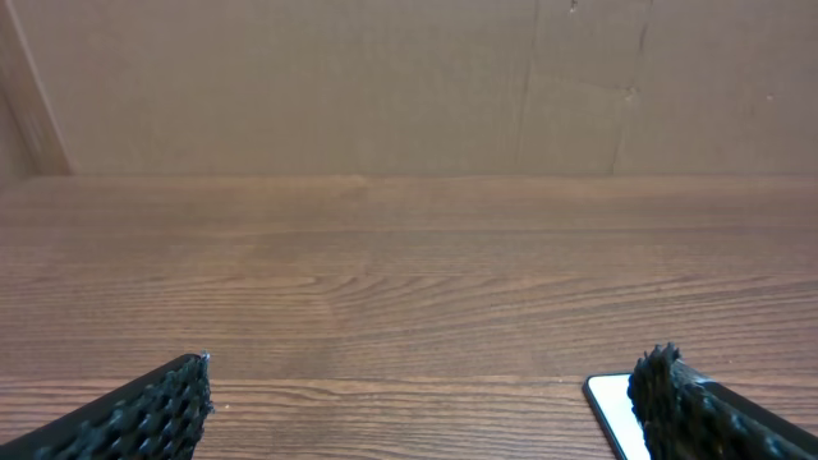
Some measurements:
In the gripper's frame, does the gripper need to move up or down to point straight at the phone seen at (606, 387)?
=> down
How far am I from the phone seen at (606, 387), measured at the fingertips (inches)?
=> 9.6in
